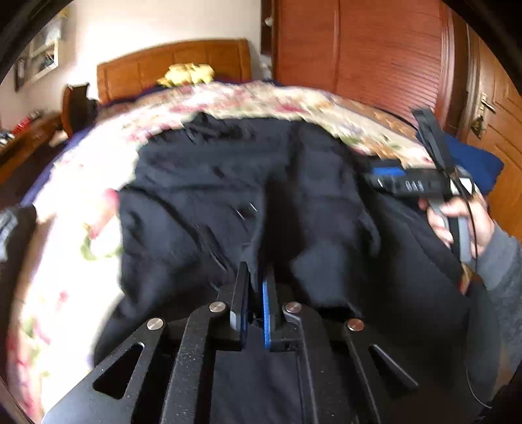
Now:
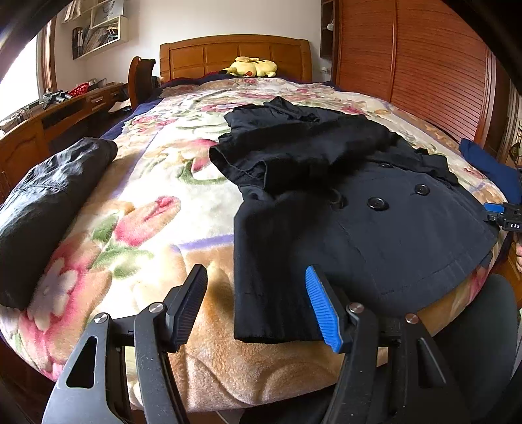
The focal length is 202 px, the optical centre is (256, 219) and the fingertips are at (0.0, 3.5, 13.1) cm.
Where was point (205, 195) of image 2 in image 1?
[93, 280]
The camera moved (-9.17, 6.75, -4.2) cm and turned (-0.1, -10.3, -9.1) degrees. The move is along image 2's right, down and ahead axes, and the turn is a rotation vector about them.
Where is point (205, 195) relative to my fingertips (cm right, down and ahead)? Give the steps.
In image 1: (93, 280)
Lens distortion: too large to triangulate
Estimated depth ≈ 22.7 cm
Right of the camera = (x - centre x) · depth / focal length = (205 - 256) · 22.7 / 202 = -5.7 cm
Down from the camera = (y - centre y) · depth / focal length = (195 - 219) · 22.7 / 202 = -2.7 cm
From the fingertips = (right, down, depth) - fingertips = (-5.7, -2.7, 22.7) - (0.0, 3.5, 13.1) = (-5.7, -6.2, 9.6) cm
Would the fingertips close on that exact spot? no
